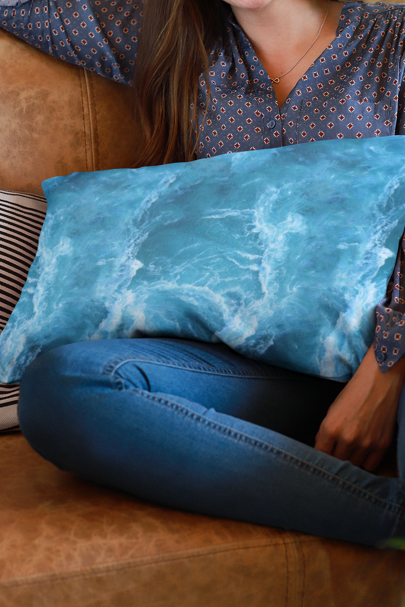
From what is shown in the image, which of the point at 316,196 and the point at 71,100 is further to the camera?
the point at 71,100

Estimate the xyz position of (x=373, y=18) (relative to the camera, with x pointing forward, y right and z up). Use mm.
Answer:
(1146, 262, 438)

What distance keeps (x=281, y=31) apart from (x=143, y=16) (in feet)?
0.72

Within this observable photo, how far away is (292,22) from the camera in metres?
1.18

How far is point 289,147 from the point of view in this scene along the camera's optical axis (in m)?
1.02

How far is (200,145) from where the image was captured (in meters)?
1.18

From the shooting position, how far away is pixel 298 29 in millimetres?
1183

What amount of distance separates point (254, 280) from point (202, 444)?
0.73 ft

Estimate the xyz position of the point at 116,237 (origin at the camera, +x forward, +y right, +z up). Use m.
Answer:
(1.02, -0.11, 0.09)

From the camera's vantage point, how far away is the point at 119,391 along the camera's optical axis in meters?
0.83

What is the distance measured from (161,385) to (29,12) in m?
0.67

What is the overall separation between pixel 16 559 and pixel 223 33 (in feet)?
2.79

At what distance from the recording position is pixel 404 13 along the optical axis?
1.12m

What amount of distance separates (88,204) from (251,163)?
232mm

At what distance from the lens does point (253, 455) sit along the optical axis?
0.81 meters

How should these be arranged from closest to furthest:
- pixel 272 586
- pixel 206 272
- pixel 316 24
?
pixel 272 586 → pixel 206 272 → pixel 316 24

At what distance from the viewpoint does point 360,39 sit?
3.71 feet

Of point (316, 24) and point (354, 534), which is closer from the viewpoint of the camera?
point (354, 534)

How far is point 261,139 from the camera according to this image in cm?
113

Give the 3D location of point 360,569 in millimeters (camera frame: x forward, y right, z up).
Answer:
(814, 163, -272)

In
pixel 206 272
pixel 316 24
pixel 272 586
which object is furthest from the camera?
pixel 316 24

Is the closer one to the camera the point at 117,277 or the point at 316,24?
the point at 117,277

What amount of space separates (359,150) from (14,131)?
21.8 inches
